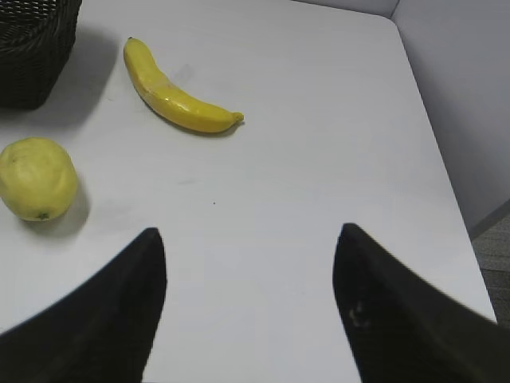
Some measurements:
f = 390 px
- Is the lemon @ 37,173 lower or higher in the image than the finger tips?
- higher
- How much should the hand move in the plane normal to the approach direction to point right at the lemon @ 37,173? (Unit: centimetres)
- left by 17.4 centimetres / down by 5.9 centimetres
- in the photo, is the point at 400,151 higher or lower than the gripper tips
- higher
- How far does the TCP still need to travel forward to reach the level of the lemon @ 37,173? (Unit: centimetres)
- ~20.3 centimetres
